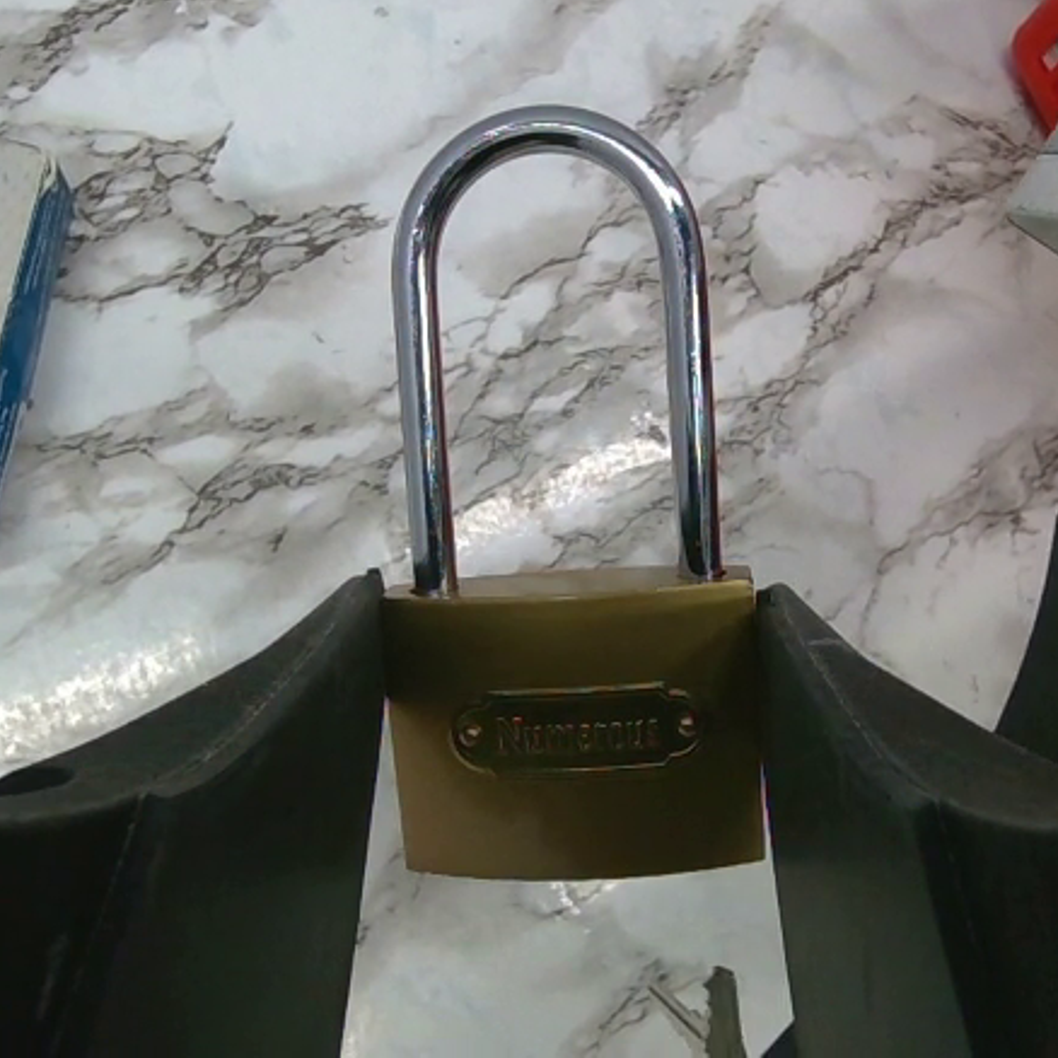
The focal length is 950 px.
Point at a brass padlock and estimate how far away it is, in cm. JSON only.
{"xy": [576, 742], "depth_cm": 13.8}
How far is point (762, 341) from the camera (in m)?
0.361
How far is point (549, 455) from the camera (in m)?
0.322
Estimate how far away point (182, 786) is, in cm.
7.4
